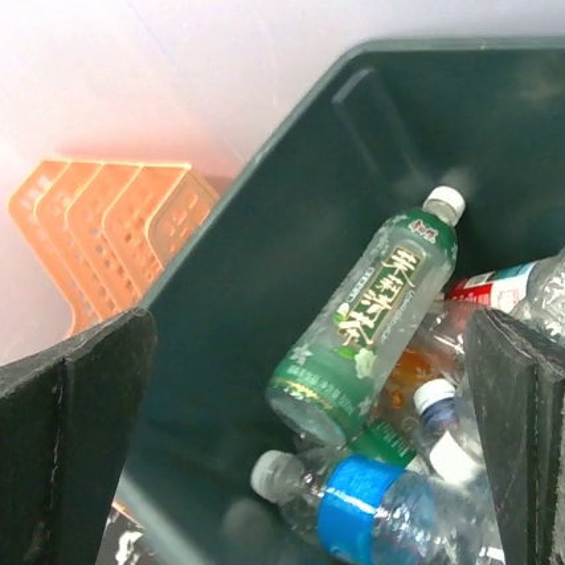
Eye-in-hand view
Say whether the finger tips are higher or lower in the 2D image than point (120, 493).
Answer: Higher.
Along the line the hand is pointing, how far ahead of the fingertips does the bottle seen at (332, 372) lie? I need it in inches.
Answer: 3.3 in.
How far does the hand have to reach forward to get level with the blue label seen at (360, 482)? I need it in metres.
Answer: 0.027 m.
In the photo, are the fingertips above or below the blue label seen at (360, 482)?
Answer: Above.
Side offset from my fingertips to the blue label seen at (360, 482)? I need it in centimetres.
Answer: Right 2.1 cm.
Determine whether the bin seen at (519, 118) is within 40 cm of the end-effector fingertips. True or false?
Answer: True.
